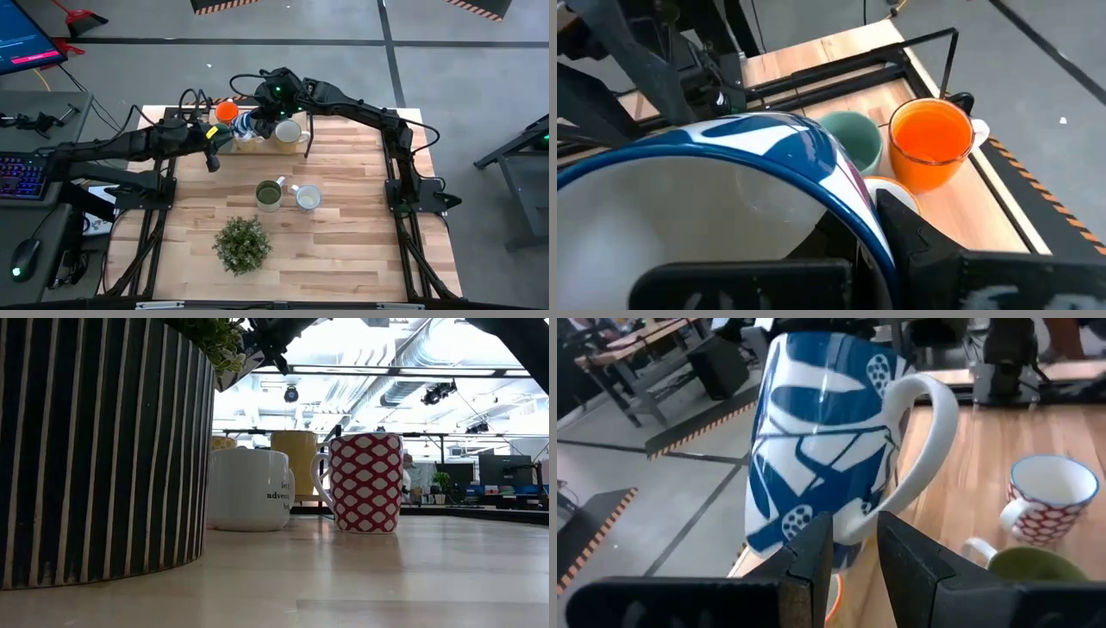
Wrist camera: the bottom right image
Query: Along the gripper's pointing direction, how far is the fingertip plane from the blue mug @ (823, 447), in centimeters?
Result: 1.6 centimeters
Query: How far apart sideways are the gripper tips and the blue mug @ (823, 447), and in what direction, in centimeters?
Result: 1.4 centimeters to the left
